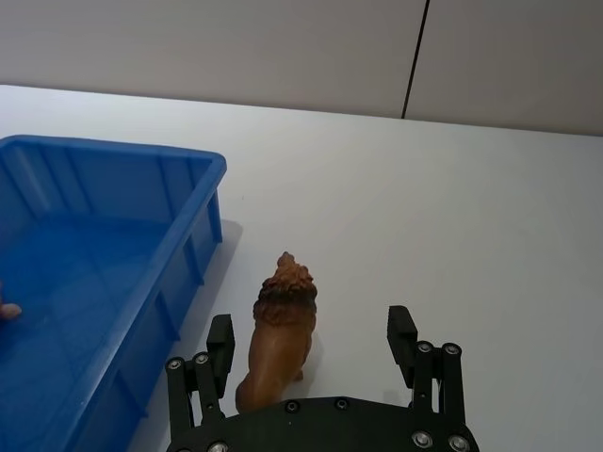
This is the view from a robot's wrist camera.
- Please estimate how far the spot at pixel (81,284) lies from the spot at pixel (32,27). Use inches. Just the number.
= 17.0
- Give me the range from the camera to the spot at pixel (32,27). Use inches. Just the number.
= 19.4
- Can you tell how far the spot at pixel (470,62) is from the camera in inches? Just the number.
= 17.9
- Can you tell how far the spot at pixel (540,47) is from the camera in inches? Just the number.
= 17.0
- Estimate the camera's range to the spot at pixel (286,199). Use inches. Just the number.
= 14.3
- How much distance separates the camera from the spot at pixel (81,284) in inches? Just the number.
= 10.6
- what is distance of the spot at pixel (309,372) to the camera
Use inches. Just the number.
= 9.0
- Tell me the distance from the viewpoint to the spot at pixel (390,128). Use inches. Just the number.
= 18.9
